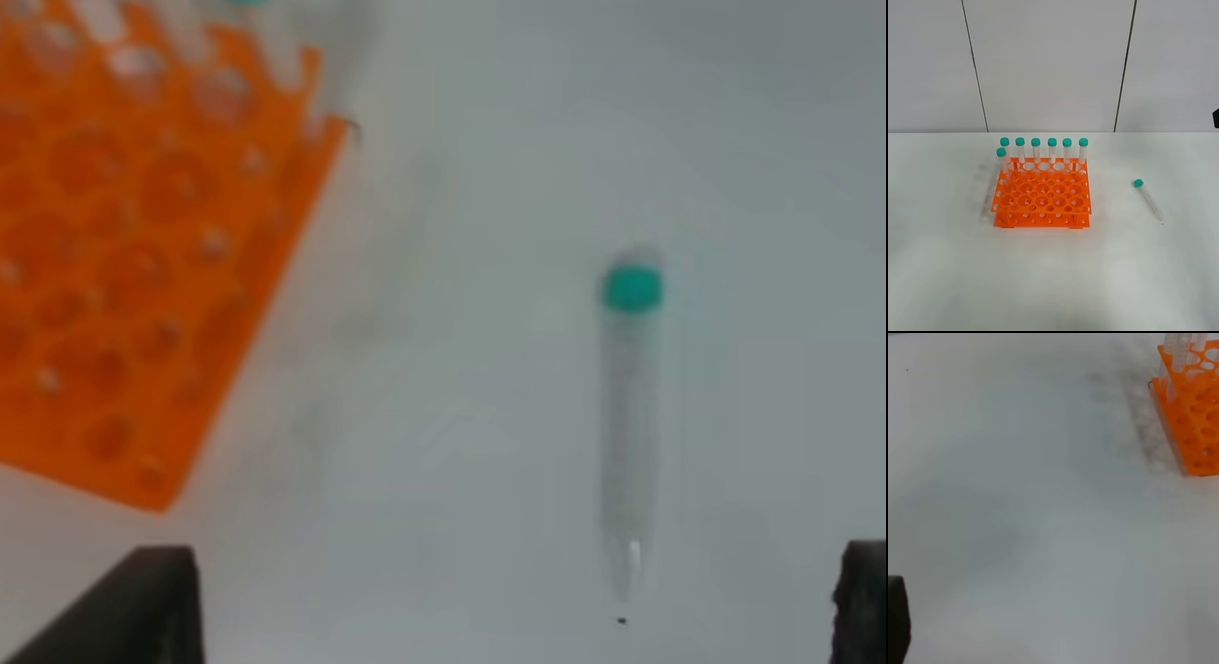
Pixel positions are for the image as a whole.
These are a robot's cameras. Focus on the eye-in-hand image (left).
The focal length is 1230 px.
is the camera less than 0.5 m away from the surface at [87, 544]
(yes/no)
Yes.
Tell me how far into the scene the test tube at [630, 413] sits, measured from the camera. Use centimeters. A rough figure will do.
43 cm.
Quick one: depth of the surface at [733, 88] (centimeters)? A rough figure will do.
48 cm.
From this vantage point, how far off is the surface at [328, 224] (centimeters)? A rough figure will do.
48 cm.
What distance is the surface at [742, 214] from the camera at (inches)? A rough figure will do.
18 in.
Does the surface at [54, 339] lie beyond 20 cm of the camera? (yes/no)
Yes.
